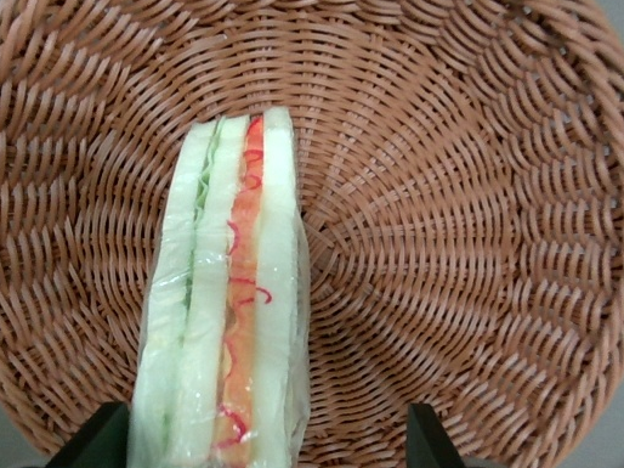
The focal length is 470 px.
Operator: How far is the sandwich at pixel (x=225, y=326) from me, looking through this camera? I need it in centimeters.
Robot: Roughly 14.9 cm from the viewpoint.
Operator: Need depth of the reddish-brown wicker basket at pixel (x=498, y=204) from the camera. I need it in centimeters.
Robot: It's about 22.6 cm away.
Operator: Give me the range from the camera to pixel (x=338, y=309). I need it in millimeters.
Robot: About 238 mm from the camera.
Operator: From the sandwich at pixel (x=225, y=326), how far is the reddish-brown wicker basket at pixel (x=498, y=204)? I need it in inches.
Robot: Around 5.8 in.
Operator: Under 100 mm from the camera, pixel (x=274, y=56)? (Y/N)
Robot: N
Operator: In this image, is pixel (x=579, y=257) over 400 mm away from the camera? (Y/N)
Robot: N
